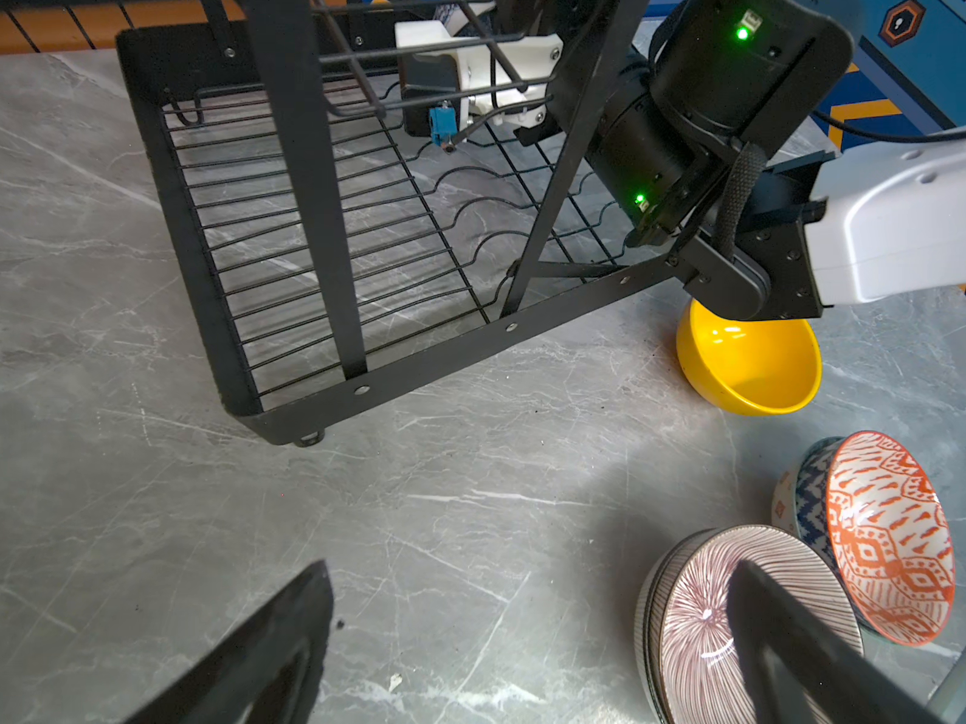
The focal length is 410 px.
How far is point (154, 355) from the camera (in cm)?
26.0
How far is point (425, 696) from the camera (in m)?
0.226
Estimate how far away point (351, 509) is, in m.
0.253
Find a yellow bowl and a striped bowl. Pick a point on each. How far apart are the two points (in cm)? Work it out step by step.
Yellow bowl: pixel (752, 365), depth ≈ 35.3 cm
Striped bowl: pixel (687, 659), depth ≈ 24.0 cm
Difference across the image ≈ 18.6 cm
Depth difference = 35.3 − 24.0 = 11.3 cm
Distance = √(difference across the image² + depth difference²) = √(18.6² + 11.3²) = 21.8 cm
